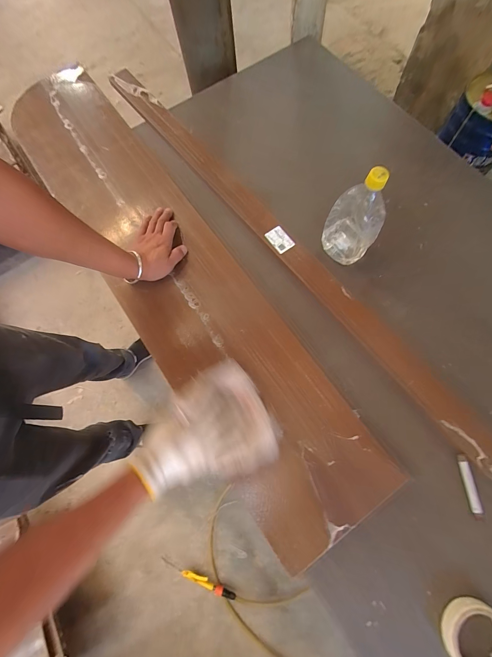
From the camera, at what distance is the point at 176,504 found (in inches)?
38.50

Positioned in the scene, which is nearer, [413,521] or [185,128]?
[413,521]

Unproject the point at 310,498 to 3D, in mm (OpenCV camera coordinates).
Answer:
(110, 287, 419)

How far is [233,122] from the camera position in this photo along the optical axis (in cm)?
84.9

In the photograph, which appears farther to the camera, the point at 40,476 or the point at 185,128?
the point at 185,128

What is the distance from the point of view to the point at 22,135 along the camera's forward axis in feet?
2.274

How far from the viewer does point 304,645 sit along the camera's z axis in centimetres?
81.5

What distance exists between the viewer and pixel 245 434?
17.21 inches

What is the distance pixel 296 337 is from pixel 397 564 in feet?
1.344

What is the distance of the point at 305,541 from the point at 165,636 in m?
0.917

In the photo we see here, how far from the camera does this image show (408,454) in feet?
1.462

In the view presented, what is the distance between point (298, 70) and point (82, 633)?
190.0 centimetres

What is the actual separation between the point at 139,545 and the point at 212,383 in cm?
90.0

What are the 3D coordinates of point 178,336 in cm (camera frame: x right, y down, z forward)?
(-13.0, 1.9, 52.5)

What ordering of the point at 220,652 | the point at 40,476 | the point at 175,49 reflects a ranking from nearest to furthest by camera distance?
1. the point at 40,476
2. the point at 220,652
3. the point at 175,49

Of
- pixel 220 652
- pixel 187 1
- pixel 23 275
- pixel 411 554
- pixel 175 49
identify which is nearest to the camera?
pixel 411 554

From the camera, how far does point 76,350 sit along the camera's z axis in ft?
2.523

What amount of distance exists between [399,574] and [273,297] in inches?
20.41

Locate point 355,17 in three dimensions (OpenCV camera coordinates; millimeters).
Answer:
(751, -2079, 1873)

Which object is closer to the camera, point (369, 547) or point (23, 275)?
point (369, 547)

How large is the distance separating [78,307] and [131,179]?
0.856 meters

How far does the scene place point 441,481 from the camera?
1.398 ft

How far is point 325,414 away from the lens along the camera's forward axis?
0.464 metres
